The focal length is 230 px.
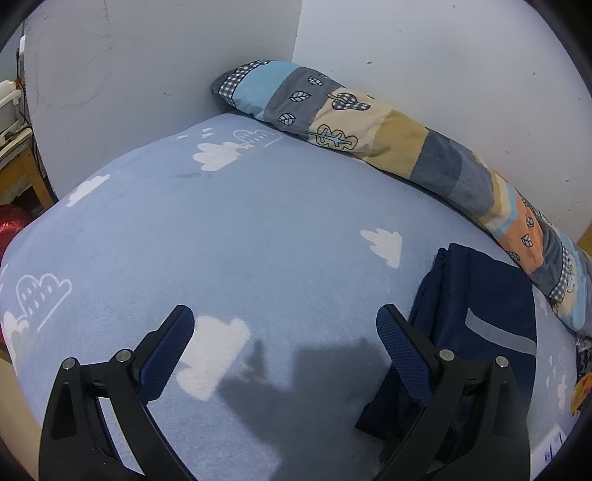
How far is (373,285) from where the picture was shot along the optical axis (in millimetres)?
283

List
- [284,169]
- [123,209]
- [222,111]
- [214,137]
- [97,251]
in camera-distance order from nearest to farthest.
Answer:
[97,251] → [123,209] → [284,169] → [214,137] → [222,111]

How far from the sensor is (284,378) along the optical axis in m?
0.192

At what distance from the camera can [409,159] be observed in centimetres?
44.8

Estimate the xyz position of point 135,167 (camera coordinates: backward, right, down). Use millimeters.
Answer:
(-377, -308, -157)

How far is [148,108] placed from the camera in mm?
419

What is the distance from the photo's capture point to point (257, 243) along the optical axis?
0.981ft

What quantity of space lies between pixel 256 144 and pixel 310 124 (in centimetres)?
14.4

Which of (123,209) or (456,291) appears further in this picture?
(123,209)

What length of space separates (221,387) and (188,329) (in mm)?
122

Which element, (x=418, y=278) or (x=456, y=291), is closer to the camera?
(x=456, y=291)

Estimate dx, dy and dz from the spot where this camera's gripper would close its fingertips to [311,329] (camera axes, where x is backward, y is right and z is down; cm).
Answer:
(-10.1, 2.9, 5.8)

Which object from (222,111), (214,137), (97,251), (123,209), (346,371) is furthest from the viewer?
(222,111)

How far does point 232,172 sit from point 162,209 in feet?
0.495

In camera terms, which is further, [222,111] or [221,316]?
[222,111]

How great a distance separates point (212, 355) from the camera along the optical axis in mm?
196

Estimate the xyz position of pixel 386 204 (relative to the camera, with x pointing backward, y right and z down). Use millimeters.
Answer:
(-421, 205, -79)

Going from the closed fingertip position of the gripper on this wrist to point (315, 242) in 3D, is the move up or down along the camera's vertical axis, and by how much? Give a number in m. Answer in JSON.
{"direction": "up", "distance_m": 0.036}

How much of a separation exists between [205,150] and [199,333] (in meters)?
0.389

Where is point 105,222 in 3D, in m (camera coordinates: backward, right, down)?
(-0.273, -0.280, -0.032)

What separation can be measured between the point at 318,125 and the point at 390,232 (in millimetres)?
320

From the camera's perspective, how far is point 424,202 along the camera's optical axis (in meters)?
0.459

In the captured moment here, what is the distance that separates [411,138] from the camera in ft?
1.437

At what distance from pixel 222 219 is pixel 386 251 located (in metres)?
0.253

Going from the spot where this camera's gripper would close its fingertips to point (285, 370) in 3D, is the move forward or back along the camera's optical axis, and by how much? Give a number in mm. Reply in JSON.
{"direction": "forward", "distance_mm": 67}

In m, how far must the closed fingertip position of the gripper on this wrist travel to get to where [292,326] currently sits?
0.114

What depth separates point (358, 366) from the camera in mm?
207
